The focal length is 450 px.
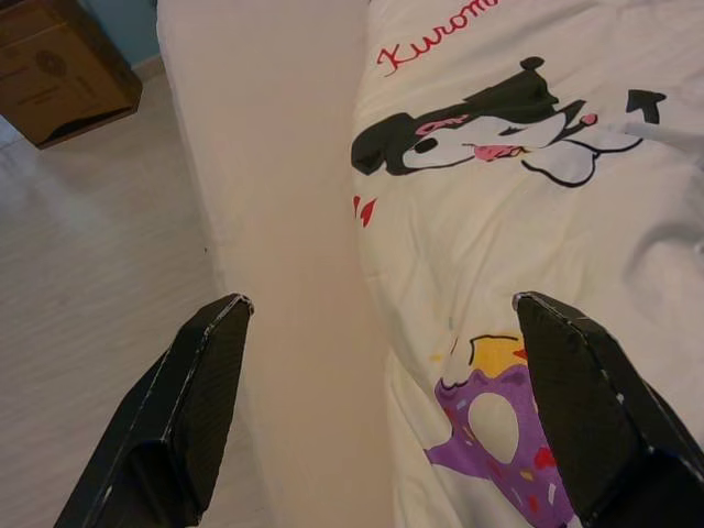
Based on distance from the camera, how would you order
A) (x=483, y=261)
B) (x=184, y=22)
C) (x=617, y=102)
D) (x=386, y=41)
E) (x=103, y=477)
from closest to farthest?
(x=103, y=477), (x=483, y=261), (x=617, y=102), (x=386, y=41), (x=184, y=22)

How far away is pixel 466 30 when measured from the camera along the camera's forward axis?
1.497 feet

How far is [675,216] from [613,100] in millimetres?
159

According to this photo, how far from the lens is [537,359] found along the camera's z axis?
100 mm

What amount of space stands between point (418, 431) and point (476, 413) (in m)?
0.077

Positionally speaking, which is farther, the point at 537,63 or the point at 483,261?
the point at 537,63

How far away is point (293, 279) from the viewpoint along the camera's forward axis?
1.488 feet

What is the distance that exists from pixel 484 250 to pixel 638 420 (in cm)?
17.1

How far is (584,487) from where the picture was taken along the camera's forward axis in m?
0.079

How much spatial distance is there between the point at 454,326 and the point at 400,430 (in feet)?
0.340

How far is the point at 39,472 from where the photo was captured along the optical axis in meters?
0.896

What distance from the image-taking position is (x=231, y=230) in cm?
51.8

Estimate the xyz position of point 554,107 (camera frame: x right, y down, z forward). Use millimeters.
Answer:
(158, -130, 363)

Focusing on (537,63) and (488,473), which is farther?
(537,63)

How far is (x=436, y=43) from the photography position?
0.463 m

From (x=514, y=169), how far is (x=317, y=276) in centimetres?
23.8

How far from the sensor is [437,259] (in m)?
0.262

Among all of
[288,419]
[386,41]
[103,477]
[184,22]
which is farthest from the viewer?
[184,22]

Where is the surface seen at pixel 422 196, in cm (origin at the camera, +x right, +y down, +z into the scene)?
(4.0, -4.6, 29.7)

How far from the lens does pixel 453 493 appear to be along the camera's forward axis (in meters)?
0.237

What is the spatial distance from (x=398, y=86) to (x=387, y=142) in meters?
0.104

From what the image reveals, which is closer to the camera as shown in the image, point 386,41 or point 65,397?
point 386,41

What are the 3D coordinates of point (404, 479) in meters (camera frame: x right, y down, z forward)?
(0.027, 0.138, 0.284)
